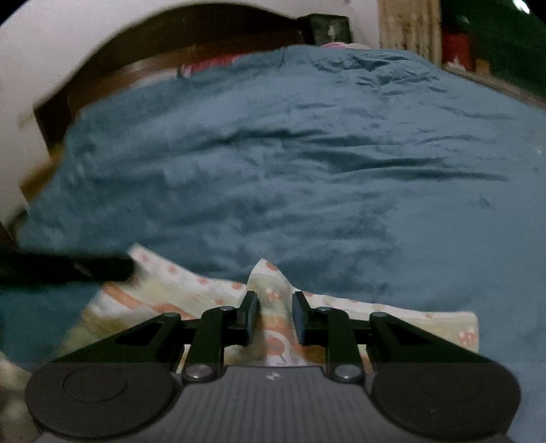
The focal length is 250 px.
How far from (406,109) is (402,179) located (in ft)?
1.101

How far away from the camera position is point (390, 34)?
1.411 meters

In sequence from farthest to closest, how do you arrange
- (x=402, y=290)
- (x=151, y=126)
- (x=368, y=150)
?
1. (x=151, y=126)
2. (x=368, y=150)
3. (x=402, y=290)

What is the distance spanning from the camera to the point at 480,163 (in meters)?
0.264

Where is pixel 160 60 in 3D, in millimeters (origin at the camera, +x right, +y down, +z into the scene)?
(-737, -1158, 1249)

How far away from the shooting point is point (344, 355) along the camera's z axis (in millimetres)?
64

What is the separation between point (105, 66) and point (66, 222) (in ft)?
4.819

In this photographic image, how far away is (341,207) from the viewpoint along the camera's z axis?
25.7 cm

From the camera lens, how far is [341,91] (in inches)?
23.88

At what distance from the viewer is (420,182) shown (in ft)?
0.853

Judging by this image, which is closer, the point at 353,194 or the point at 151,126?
the point at 353,194

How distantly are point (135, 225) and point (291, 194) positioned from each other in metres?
0.208

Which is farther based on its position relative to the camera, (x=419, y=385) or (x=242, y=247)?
(x=242, y=247)

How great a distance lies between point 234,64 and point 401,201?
143.1 cm

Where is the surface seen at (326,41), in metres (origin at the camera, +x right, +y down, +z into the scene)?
(0.446, -1.628, 1.619)

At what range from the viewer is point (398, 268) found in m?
0.180

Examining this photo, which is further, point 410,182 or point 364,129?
point 364,129

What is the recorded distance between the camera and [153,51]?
3.975 ft

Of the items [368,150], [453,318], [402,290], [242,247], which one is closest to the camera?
[453,318]

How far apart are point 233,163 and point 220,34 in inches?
64.86

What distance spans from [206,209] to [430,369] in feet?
0.942

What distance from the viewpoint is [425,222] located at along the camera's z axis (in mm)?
211

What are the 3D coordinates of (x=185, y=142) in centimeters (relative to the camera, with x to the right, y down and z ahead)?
(-18.4, -19.9, 48.7)
